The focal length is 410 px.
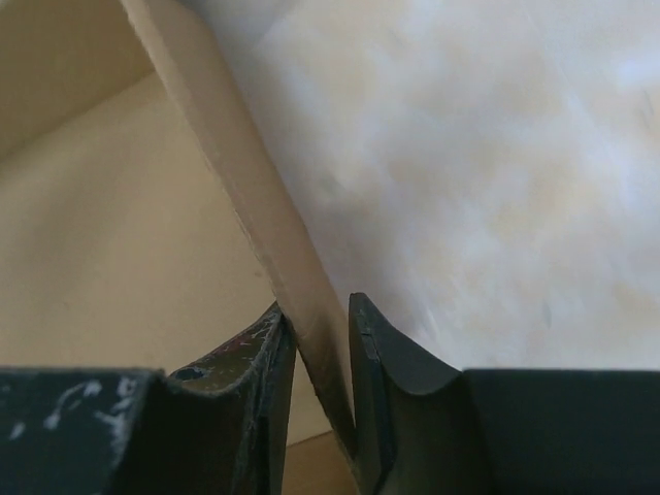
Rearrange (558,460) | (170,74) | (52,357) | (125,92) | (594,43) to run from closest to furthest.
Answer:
(558,460) → (170,74) → (594,43) → (125,92) → (52,357)

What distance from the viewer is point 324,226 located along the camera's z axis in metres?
0.172

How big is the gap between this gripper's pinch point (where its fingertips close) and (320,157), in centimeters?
6.1

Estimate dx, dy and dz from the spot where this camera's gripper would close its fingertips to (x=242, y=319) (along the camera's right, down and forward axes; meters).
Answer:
(-0.035, 0.011, 0.032)

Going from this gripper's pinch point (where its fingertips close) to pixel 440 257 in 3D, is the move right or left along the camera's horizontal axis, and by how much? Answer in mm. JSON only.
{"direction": "right", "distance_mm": 50}

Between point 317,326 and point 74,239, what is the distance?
12.7cm

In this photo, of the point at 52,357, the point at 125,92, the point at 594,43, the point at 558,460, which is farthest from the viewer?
the point at 52,357

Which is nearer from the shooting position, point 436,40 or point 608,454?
point 608,454

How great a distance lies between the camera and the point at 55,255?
18.7 centimetres

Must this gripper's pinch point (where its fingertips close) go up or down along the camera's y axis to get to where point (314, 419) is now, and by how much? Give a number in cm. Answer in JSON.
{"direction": "down", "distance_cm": 5.7}

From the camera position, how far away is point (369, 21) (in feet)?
0.512

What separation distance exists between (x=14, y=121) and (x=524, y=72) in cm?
21.0

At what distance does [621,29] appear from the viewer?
14.7 cm

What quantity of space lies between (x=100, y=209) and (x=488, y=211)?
0.168m

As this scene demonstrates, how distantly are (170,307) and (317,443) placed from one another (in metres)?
0.092

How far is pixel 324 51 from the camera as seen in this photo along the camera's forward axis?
0.160 m

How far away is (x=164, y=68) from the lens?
109mm

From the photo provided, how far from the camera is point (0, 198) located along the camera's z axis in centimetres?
18.5

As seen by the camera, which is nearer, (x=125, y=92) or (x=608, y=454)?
(x=608, y=454)

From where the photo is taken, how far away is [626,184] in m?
0.156

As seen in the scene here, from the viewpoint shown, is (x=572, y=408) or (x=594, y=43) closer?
(x=572, y=408)

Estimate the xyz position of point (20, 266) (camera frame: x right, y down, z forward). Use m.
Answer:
(-0.148, 0.008, 0.190)

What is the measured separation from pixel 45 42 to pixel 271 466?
0.172 meters

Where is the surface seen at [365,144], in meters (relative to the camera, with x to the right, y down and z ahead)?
(0.014, -0.043, 0.164)

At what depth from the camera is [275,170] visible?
0.170m

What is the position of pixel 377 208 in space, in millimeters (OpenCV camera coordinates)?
(20, -17, 168)

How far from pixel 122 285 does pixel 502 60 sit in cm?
18.7
